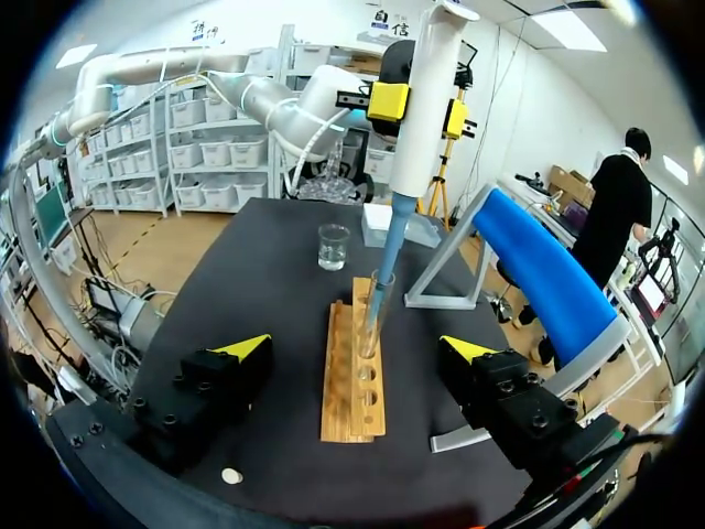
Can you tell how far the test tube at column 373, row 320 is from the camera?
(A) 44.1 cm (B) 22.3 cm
(B)
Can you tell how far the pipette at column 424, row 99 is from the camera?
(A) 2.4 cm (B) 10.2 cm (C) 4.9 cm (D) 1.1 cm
(B)
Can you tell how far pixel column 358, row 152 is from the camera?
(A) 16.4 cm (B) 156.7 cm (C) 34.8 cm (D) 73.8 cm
(B)
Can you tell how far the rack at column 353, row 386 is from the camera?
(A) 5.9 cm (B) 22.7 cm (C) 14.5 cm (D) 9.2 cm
(B)
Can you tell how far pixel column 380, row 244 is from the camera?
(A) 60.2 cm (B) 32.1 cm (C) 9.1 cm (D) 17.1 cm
(A)
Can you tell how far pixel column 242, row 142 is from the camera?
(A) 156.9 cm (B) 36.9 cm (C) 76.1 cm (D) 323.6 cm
(A)
